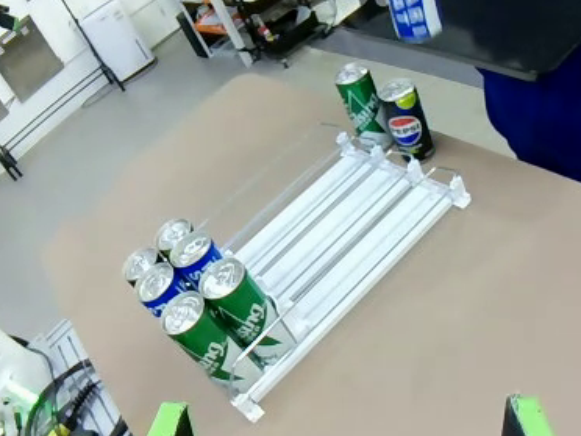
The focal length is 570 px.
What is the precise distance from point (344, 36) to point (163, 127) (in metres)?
1.183

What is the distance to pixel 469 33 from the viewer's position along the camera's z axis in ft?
2.454

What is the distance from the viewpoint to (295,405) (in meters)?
0.592

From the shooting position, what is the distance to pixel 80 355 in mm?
1026

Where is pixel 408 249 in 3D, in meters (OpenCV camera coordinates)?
(0.142, 0.038, 0.675)

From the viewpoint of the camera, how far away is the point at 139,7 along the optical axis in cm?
426.7

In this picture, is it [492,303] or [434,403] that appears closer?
[434,403]

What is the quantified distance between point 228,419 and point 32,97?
413.1 centimetres

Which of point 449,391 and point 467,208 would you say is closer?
point 449,391

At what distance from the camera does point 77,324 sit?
2.841ft

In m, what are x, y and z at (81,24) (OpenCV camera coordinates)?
(-1.505, -1.361, 3.704)

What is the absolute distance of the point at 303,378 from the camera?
0.611 metres

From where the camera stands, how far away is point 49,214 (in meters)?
3.209

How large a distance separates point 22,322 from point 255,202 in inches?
85.77

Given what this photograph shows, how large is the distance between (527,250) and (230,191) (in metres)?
0.497

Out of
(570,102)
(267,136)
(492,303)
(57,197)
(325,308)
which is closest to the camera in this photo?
(492,303)

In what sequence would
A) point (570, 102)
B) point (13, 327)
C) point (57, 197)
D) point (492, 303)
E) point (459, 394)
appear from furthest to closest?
point (57, 197)
point (13, 327)
point (570, 102)
point (492, 303)
point (459, 394)

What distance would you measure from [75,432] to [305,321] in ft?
1.711

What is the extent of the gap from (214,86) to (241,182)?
8.538ft

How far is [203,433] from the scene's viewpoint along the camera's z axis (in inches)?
24.28

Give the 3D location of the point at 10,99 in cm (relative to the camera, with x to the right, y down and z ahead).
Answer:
(-218.9, -91.2, 398.3)

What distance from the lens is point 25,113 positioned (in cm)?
407.9
